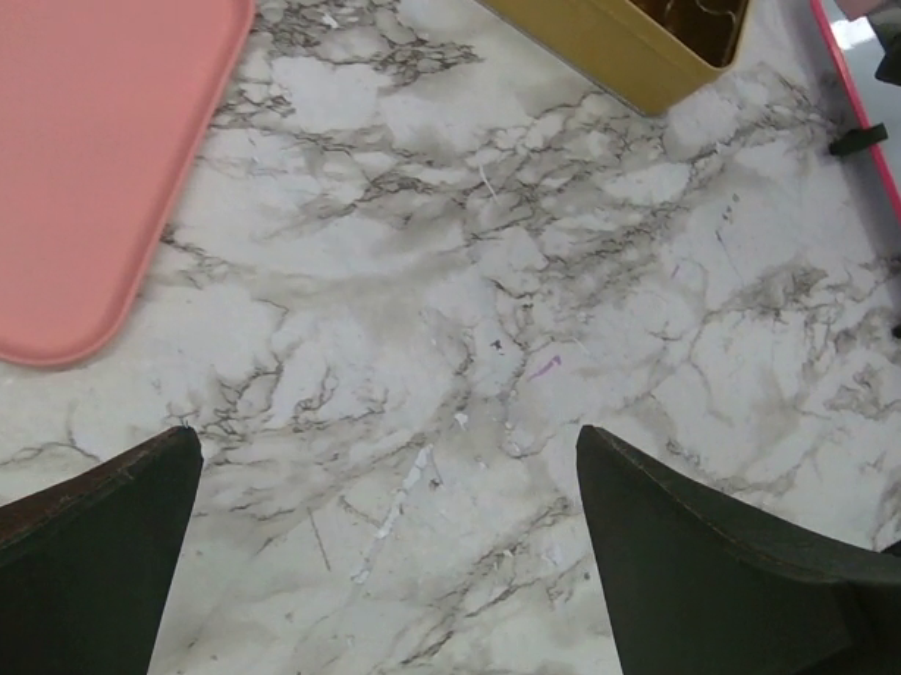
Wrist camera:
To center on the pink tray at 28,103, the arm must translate left.
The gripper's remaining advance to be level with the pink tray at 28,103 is 7.1 inches.
